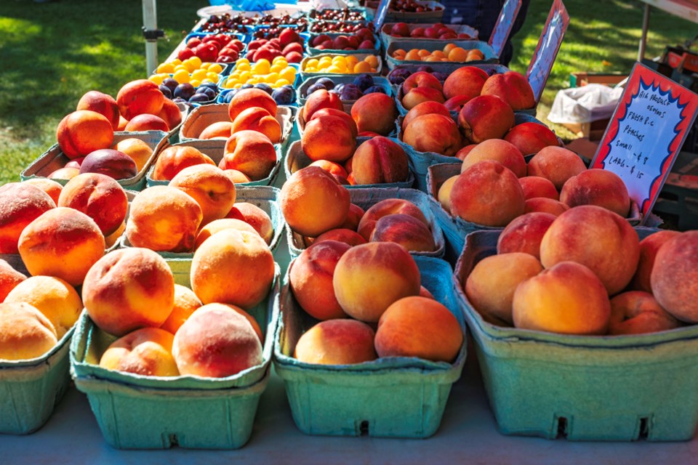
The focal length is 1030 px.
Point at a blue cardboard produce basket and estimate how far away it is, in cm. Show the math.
Position in the image: (367, 381)
Opposite edges: (286, 390), (463, 362)
Size in the image = √((463 − 286)² + (390 − 362)²) = 179 px
Real size ≈ 14.3 cm
Distance = focal length × real size ÷ size in the image = 1030 × 14.3 ÷ 179 = 82.3 cm
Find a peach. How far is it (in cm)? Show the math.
Position in the image: (594, 244)
Opposite edges: (549, 228), (638, 260)
Size in the image = √((638 − 549)² + (260 − 228)²) = 95 px
Real size ≈ 7.7 cm
Distance = focal length × real size ÷ size in the image = 1030 × 7.7 ÷ 95 = 83.5 cm
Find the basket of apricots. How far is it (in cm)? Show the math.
Position in the image: (341, 65)
Opposite edges: (300, 66), (382, 63)
Size in the image = √((382 − 300)² + (66 − 63)²) = 82 px
Real size ≈ 14.4 cm
Distance = focal length × real size ÷ size in the image = 1030 × 14.4 ÷ 82 = 180.9 cm
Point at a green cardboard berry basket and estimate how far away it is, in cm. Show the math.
Position in the image: (171, 396)
Opposite edges: (87, 397), (263, 390)
Size in the image = √((263 − 87)² + (397 − 390)²) = 176 px
Real size ≈ 13.8 cm
Distance = focal length × real size ÷ size in the image = 1030 × 13.8 ÷ 176 = 80.8 cm
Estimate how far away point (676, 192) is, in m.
1.816
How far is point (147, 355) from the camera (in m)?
0.811
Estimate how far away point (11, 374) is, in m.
0.812
